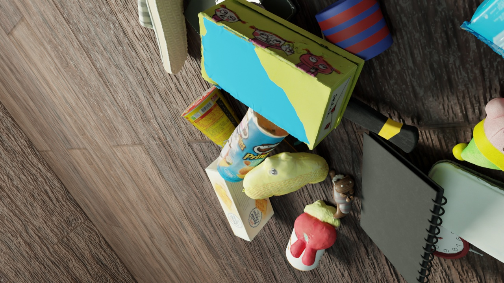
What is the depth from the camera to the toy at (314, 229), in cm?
74.4
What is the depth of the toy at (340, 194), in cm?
68.9
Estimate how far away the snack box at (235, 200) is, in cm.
84.5
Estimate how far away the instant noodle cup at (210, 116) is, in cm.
76.1
